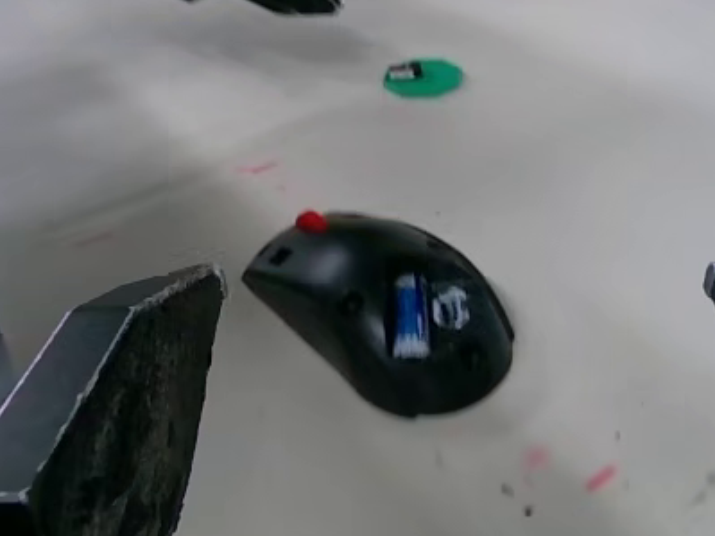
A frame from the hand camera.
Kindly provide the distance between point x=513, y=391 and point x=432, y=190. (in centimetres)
12.2 cm
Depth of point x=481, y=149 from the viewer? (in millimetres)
349 mm
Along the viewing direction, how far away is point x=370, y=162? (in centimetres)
35.1 cm
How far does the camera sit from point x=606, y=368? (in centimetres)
23.1 cm
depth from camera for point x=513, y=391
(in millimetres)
230 mm
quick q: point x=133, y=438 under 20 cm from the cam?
yes
